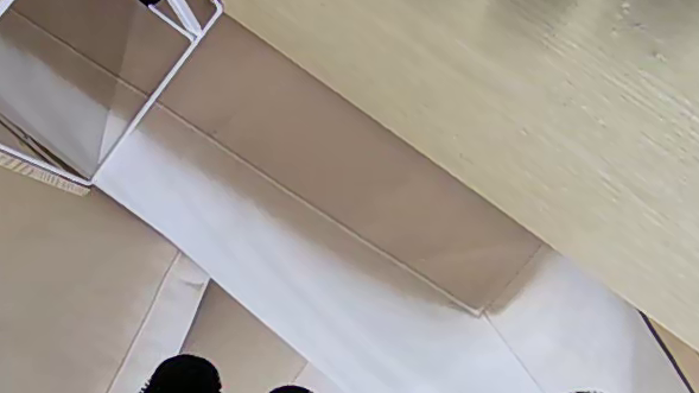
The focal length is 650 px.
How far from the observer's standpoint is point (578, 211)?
31.9 cm

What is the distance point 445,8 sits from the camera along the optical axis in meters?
0.248

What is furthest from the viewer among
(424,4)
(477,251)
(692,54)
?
(477,251)

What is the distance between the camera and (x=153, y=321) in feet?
1.544

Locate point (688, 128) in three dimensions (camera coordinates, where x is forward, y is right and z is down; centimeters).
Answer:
(21.6, 9.6, -1.8)

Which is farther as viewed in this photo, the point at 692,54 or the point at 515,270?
the point at 515,270

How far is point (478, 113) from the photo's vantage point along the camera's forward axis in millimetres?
302

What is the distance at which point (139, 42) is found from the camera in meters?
0.496

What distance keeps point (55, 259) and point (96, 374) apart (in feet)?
0.317

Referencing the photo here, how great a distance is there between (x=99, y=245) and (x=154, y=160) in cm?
8.1

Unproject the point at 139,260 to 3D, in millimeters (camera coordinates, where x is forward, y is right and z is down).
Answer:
(480, -162, 49)

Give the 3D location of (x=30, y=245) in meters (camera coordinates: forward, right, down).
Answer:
(0.473, -0.251, 0.037)

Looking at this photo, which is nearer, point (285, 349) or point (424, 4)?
point (424, 4)

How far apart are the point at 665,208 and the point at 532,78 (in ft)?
0.230

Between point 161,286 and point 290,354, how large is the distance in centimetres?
11.1

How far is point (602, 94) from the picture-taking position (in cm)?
22.9

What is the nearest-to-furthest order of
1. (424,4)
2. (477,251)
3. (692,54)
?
(692,54)
(424,4)
(477,251)

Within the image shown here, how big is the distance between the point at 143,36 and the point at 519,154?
318 mm

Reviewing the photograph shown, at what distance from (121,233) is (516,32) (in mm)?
351

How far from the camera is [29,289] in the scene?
1.522 feet

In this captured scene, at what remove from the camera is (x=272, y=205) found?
0.468 m

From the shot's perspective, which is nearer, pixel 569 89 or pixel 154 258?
pixel 569 89

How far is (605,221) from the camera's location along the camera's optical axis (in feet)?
1.015
